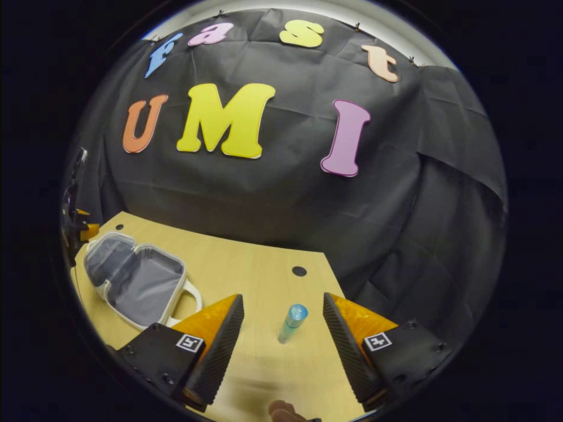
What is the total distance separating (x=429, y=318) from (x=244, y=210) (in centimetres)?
108.4

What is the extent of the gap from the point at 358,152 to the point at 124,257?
2.981 feet

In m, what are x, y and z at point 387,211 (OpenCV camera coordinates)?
(0.501, -0.007, 0.812)

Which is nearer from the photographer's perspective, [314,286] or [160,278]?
[160,278]

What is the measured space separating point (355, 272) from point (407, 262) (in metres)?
0.295

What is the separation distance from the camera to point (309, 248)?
2.764 ft

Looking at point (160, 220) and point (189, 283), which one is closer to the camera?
point (189, 283)

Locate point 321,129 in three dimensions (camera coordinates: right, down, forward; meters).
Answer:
(0.146, -0.349, 0.650)

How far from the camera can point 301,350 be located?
337 millimetres

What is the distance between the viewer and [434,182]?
2.351 ft

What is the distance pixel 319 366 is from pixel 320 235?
1.985ft

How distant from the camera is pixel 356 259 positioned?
90.8 cm

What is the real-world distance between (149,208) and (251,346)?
2.396 ft

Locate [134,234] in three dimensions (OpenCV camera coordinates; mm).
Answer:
(-598, 92, 608)

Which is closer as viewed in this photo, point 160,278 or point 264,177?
point 160,278

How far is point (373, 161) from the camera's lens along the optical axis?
725mm

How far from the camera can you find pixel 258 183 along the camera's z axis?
0.707m

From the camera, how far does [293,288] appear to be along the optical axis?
56.7cm

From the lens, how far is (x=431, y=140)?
671mm

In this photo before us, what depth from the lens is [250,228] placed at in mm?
777

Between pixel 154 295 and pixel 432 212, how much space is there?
1.139 m
